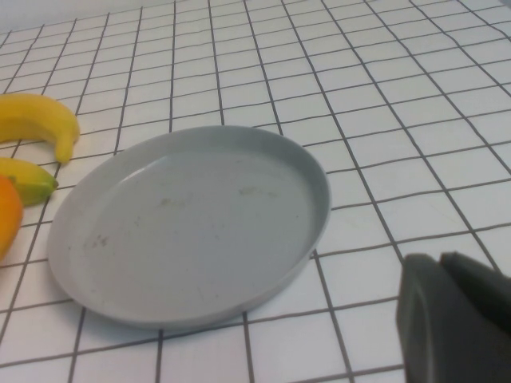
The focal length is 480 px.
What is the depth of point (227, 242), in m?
0.321
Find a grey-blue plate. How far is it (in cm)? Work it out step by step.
Location: (192, 224)
Opposite edges: (57, 281), (325, 174)
Span in pixels = sqrt((325 - 57)^2 + (281 - 174)^2) = 289 px
Actual span: about 18.7 cm
Depth = focal length * actual span / span in pixels = 480 * 18.7 / 289 = 31.1 cm
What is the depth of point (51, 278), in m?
0.323
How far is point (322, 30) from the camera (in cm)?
55.5
